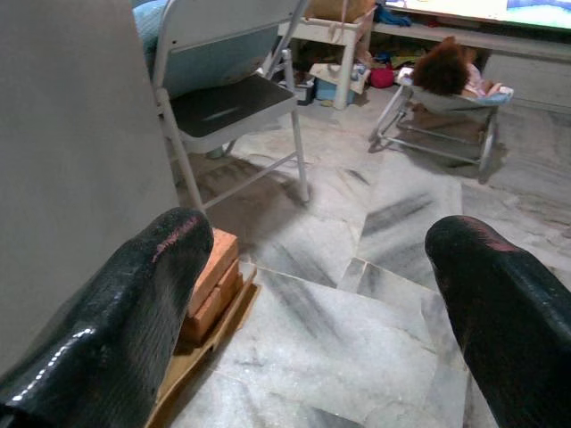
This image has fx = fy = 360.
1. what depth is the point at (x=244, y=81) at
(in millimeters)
1061 mm
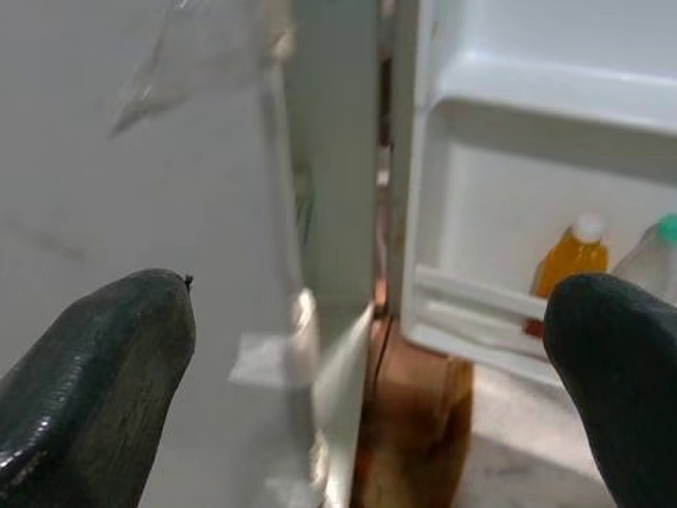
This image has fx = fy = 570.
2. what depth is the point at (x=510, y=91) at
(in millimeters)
520 mm
